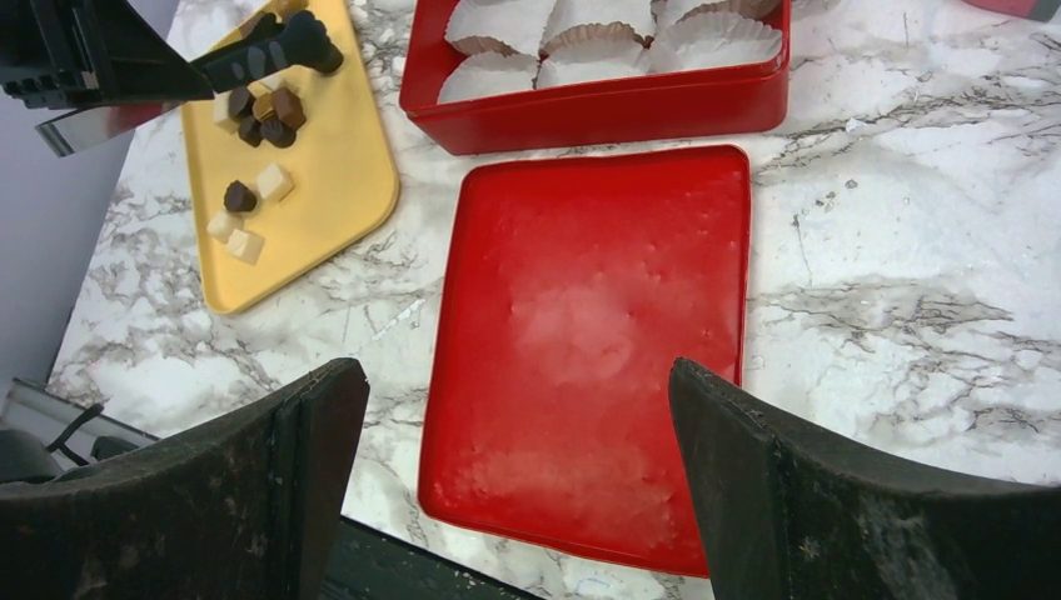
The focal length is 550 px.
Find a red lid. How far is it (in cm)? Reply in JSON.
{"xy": [598, 271], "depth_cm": 35.4}
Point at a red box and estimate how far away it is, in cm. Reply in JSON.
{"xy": [716, 100], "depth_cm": 30.8}
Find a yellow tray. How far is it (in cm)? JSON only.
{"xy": [337, 161], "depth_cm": 47.5}
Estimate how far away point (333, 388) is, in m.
0.126
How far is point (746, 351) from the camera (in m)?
0.310
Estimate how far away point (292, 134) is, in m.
0.499
